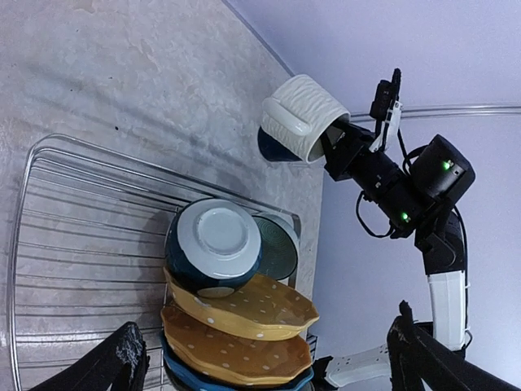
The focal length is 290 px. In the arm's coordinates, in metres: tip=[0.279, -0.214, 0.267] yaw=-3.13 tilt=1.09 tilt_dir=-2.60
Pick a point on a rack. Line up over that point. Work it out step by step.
Rack: at (98, 207)
Where the gripper would land: (44, 253)
Offset right in the image ≈ 0.070 m
Offset up in the image ≈ 0.045 m
Image right, in the arm's axes = (cos(yaw), sin(yaw)) = (cos(-3.13), sin(-3.13)) = (-1.000, -0.012)
Image up, in the arm's axes = (-sin(yaw), cos(yaw)) = (0.012, -1.000)
Move = offset right × image right + offset up × image up = 0.070 × (-1.000, -0.012) + 0.045 × (0.012, -1.000) = (-0.069, -0.046) m
Target = tip + move = (0.279, -0.214) + (-0.069, -0.046) = (0.210, -0.260) m
Length of the move = √((-0.069)² + (-0.046)²) = 0.083 m
Lined up to begin with (within 0.02 m)? 0.083 ≥ 0.02, so no
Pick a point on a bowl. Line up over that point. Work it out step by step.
Bowl: at (212, 246)
Where the gripper would land: (44, 253)
Offset right in the image ≈ 0.133 m
Offset up in the image ≈ 0.004 m
Image right, in the arm's axes = (cos(yaw), sin(yaw)) = (cos(-3.13), sin(-3.13)) = (-1.000, -0.012)
Image up, in the arm's axes = (-sin(yaw), cos(yaw)) = (0.012, -1.000)
Move = offset right × image right + offset up × image up = 0.133 × (-1.000, -0.012) + 0.004 × (0.012, -1.000) = (-0.133, -0.006) m
Target = tip + move = (0.279, -0.214) + (-0.133, -0.006) = (0.146, -0.220) m
Length of the move = √((-0.133)² + (-0.006)²) = 0.133 m
Lined up to begin with (within 0.02 m)? 0.133 ≥ 0.02, so no
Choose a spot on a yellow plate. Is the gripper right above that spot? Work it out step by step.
Yellow plate: at (264, 311)
Where the gripper would land: (44, 253)
Offset right in the image ≈ 0.196 m
Offset up in the image ≈ -0.083 m
Image right, in the arm's axes = (cos(yaw), sin(yaw)) = (cos(-3.13), sin(-3.13)) = (-1.000, -0.012)
Image up, in the arm's axes = (-sin(yaw), cos(yaw)) = (0.012, -1.000)
Move = offset right × image right + offset up × image up = 0.196 × (-1.000, -0.012) + (-0.083) × (0.012, -1.000) = (-0.197, 0.081) m
Target = tip + move = (0.279, -0.214) + (-0.197, 0.081) = (0.082, -0.133) m
Length of the move = √((-0.197)² + 0.081²) = 0.213 m
Lined up (within 0.02 m)? 0.213 ≥ 0.02, so no
